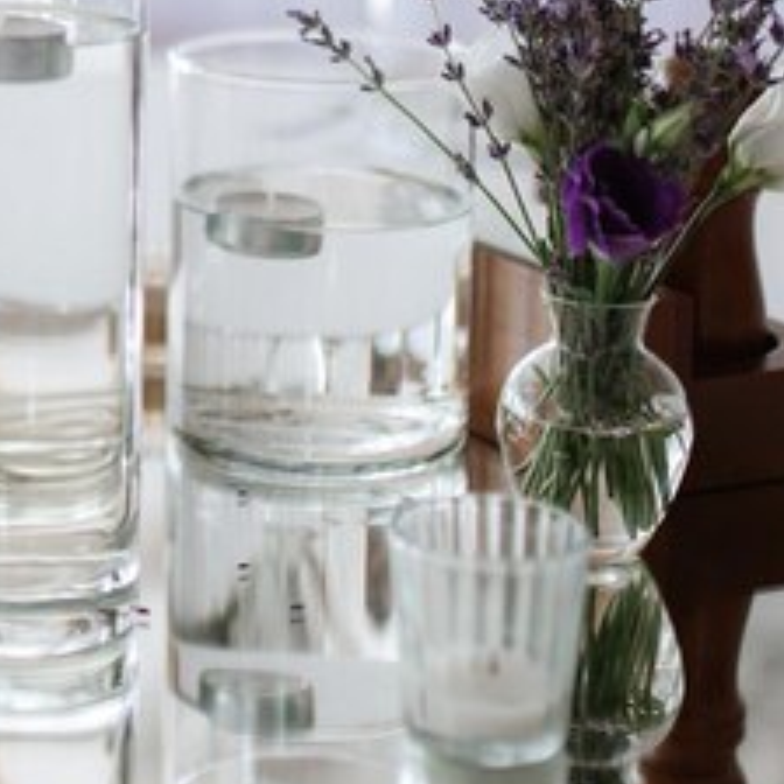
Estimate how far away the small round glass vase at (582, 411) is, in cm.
96.1
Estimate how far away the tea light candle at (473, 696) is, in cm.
81.2
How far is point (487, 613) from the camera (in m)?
0.81
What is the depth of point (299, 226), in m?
1.06
